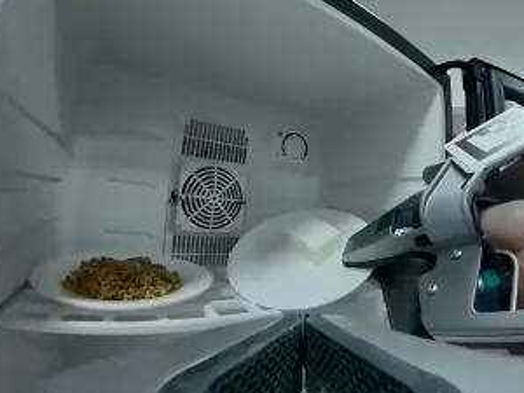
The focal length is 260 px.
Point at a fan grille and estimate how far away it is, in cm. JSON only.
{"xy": [212, 196], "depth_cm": 32.7}
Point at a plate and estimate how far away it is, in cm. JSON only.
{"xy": [199, 283], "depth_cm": 20.7}
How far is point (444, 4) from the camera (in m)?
2.216
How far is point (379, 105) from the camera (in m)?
0.328
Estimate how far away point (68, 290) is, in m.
0.138
